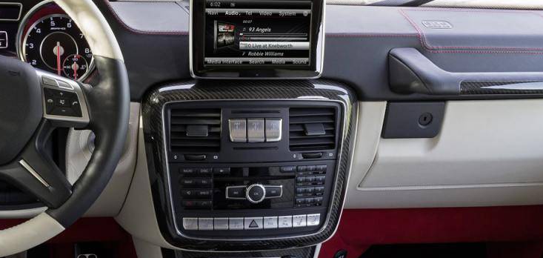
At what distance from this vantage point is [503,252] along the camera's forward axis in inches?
107

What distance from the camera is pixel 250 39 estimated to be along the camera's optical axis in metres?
1.62

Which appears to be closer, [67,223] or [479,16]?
[67,223]

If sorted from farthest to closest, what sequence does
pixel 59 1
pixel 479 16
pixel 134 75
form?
pixel 479 16
pixel 134 75
pixel 59 1

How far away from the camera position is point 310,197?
1.80 m

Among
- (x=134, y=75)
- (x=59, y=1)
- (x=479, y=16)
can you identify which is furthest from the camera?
(x=479, y=16)

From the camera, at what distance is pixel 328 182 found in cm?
181

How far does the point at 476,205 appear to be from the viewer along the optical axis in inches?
91.1

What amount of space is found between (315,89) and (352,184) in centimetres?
46

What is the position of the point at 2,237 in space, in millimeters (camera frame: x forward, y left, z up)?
(1198, 523, -211)

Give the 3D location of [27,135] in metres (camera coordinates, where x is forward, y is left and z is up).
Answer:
(1.18, 0.47, -0.01)

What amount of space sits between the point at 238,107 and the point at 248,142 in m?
0.10

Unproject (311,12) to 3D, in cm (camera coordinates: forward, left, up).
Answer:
(161, -10, 29)

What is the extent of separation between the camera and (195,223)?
177cm

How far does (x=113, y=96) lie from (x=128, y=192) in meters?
0.70

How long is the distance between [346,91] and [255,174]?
0.34 meters

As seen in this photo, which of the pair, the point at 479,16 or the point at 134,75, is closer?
the point at 134,75

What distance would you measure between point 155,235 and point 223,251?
206 millimetres

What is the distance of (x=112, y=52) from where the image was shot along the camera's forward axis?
1.21 meters

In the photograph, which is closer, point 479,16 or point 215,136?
point 215,136

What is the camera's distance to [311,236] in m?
1.87

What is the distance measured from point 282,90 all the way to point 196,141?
0.27 m

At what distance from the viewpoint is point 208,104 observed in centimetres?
163
